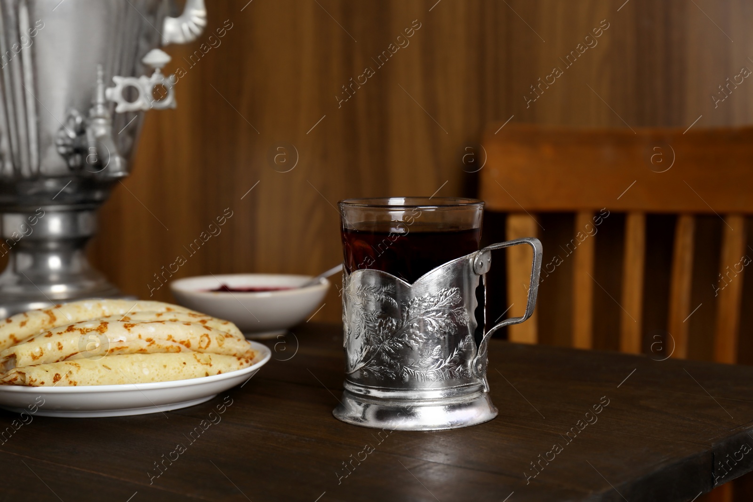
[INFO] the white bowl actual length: 10.6 cm
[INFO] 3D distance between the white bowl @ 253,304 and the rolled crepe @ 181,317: 15.8 cm
